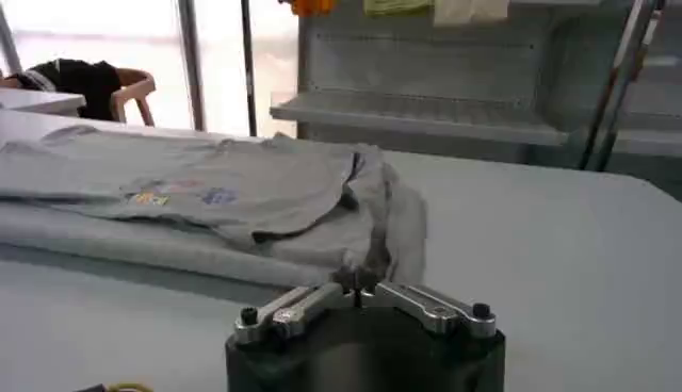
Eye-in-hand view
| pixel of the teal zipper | teal zipper not visible |
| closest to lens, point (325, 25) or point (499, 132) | point (499, 132) |
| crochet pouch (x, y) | not in this picture |
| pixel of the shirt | (214, 191) |
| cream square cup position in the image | no cream square cup in this image |
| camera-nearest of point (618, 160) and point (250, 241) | point (250, 241) |
